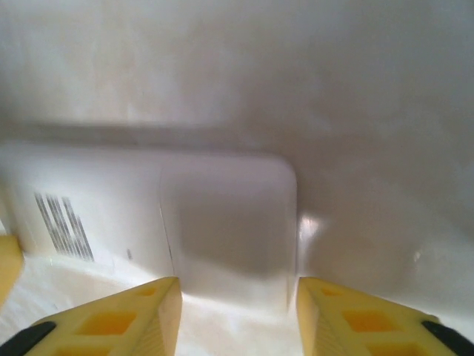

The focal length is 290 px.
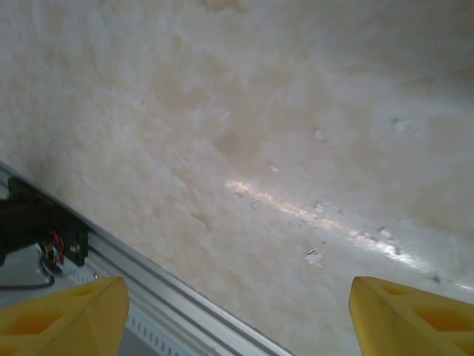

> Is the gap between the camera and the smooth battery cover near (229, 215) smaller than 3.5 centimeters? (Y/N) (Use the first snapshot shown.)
N.
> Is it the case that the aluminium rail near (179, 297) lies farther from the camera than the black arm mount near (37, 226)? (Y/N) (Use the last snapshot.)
N.
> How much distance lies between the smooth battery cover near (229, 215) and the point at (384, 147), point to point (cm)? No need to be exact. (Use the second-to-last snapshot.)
4 centimeters.
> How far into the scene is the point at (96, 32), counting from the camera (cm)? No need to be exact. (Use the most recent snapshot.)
30 centimeters.
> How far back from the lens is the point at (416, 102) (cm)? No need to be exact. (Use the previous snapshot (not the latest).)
7 centimeters.
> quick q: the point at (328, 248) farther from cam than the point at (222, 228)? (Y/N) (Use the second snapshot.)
N.
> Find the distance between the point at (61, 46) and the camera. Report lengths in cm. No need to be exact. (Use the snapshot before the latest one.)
10 centimeters.
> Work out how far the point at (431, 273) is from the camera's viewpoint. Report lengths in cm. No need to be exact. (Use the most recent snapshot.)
19 centimeters.
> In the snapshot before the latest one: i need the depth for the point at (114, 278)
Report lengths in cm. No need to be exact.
11 centimeters.
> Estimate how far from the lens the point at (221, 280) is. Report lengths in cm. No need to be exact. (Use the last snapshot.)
29 centimeters.
